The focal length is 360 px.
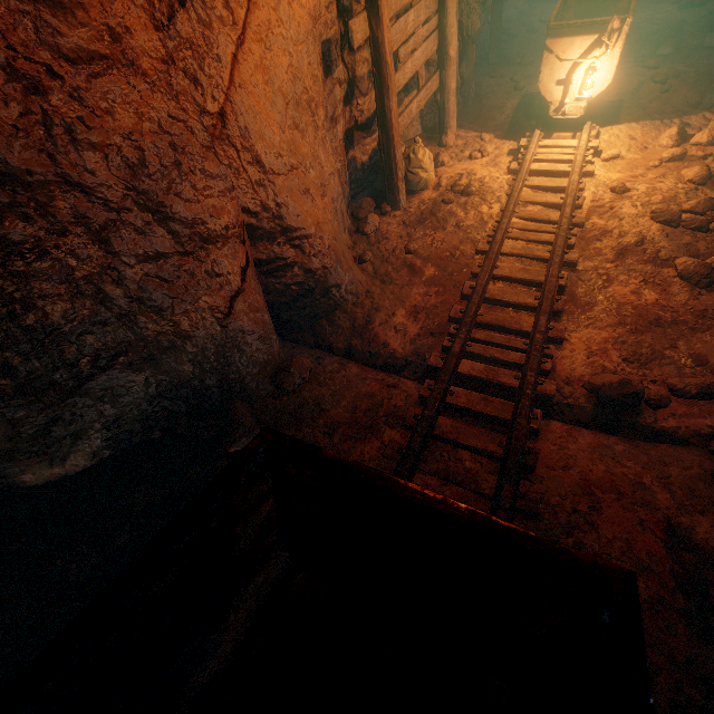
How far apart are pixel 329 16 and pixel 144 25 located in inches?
102

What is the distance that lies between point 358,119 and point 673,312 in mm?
4777

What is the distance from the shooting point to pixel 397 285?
15.3ft

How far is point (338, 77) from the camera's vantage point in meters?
4.50

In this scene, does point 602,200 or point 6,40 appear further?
point 602,200

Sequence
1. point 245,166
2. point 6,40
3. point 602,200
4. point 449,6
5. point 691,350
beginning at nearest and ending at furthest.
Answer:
point 6,40, point 245,166, point 691,350, point 602,200, point 449,6

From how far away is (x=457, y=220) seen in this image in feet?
16.9

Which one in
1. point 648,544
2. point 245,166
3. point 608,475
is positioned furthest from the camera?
point 245,166

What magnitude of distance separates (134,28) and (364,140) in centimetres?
396

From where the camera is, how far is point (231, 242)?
323cm

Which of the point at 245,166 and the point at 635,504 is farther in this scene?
the point at 245,166

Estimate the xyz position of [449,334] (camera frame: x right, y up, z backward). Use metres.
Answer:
(1.01, 0.25, -3.92)

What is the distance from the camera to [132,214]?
102 inches

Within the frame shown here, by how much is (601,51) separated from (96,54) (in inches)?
245

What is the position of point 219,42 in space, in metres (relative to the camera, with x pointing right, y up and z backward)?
(-1.04, 2.37, -2.70)

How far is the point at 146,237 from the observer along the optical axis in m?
2.71

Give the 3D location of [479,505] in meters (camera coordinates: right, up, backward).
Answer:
(0.88, -1.07, -2.56)

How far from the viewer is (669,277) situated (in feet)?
13.0

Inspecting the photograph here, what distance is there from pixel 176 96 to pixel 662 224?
525 cm

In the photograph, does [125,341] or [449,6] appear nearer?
[125,341]

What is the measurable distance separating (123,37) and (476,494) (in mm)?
3833

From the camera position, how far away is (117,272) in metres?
2.66

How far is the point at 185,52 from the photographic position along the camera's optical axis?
100 inches
